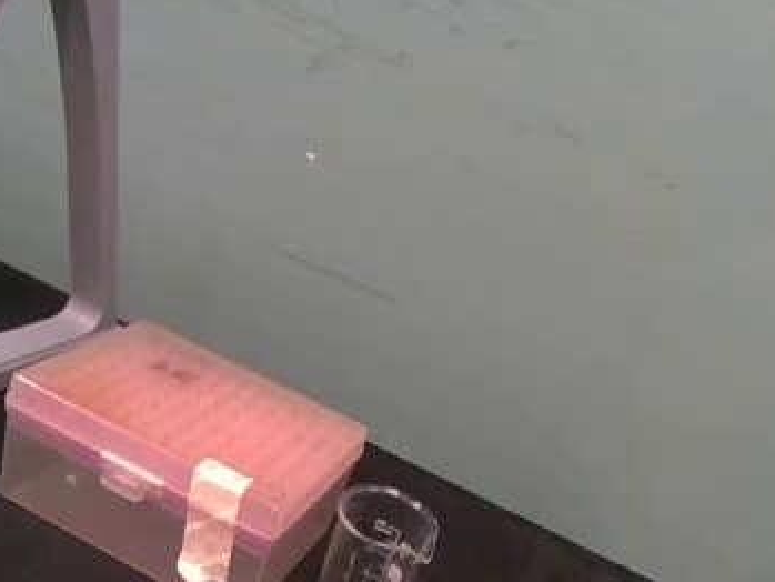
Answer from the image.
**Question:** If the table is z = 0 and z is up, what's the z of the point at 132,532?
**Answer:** 1.8cm

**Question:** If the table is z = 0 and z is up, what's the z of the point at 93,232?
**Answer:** 6.7cm

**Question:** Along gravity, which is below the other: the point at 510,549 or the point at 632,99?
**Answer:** the point at 510,549

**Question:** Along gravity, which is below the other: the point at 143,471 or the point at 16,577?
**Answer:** the point at 16,577

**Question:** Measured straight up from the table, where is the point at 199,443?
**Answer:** 5.3cm

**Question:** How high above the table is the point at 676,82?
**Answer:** 20.8cm

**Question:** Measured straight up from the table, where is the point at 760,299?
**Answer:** 9.0cm

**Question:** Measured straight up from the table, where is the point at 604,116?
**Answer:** 16.9cm

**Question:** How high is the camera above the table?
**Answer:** 23.5cm

